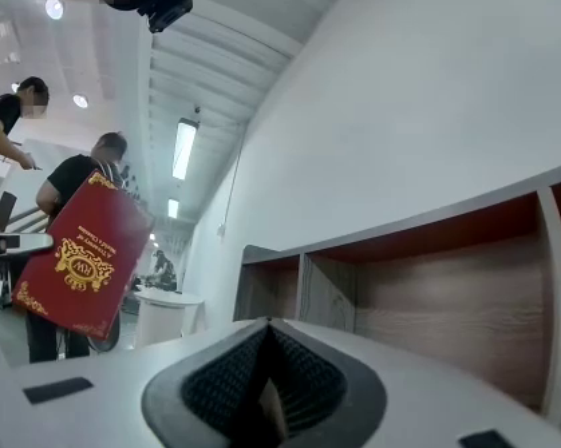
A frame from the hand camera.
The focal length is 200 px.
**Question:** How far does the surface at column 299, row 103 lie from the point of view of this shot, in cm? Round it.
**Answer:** 94

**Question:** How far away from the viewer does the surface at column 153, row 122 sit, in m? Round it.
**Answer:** 2.19

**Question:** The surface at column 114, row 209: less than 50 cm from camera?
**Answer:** Yep.

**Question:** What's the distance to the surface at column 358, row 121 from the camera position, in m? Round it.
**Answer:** 0.52

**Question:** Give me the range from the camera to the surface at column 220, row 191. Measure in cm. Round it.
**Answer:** 246

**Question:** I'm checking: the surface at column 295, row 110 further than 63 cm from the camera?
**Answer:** Yep.

